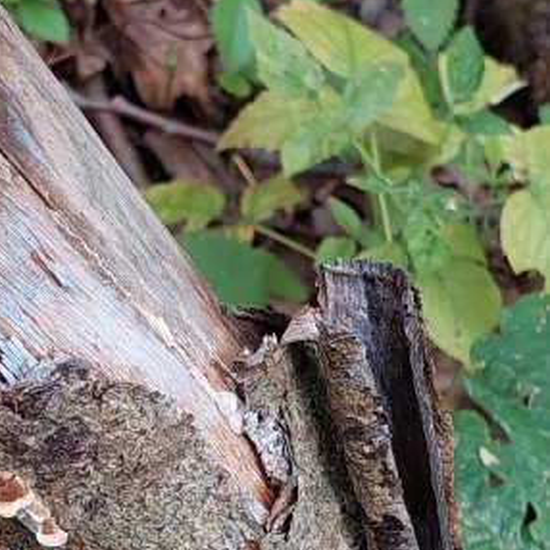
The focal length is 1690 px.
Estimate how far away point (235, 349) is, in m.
0.438
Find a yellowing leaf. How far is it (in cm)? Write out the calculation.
Location: (356, 52)
Edge pixels: (291, 2), (437, 129)
Size in the image = sqrt((437 - 291)**2 + (129 - 2)**2) = 194 px
Actual size ~ 7.8 cm
Distance from the camera = focal length * actual size / size in the image = 1690 * 7.8 / 194 = 67.9 cm
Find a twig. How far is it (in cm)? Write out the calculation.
Location: (141, 116)
Edge pixels: (68, 93), (218, 139)
Size in the image = sqrt((218 - 68)**2 + (139 - 93)**2) = 157 px
Actual size ~ 7.8 cm
Distance from the camera = focal length * actual size / size in the image = 1690 * 7.8 / 157 = 84.0 cm
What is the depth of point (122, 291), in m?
0.411
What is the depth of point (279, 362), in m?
0.432
